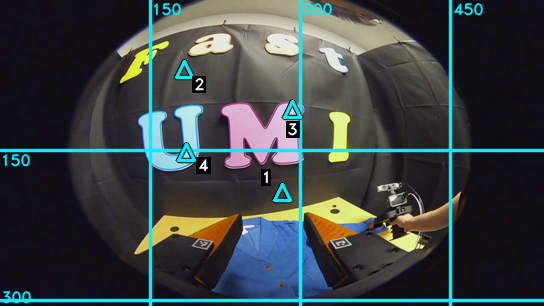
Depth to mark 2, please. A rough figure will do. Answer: Roughly 38cm.
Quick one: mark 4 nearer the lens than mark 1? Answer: Yes
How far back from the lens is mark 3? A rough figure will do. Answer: Roughly 54cm from the viewpoint.
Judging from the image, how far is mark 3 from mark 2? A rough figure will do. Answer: About 54cm, straight-line.
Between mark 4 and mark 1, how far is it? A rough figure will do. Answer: Roughly 48cm.
